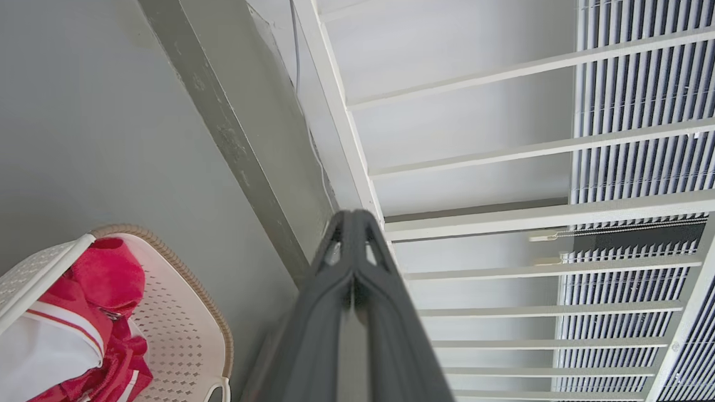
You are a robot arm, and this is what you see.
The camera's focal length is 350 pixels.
Q: Find the distance between the spot at (510, 130) and the camera. [centimeters]
A: 102.5 cm
Q: Find the distance between the spot at (206, 57) and the camera. [centimeters]
A: 62.2 cm
Q: Find the distance between the spot at (175, 110) and the camera. [centimeters]
A: 62.9 cm
Q: Find the distance between the spot at (166, 129) and the camera. [centimeters]
A: 60.4 cm
Q: Find the distance between the spot at (115, 337) and the camera. [centimeters]
A: 43.9 cm
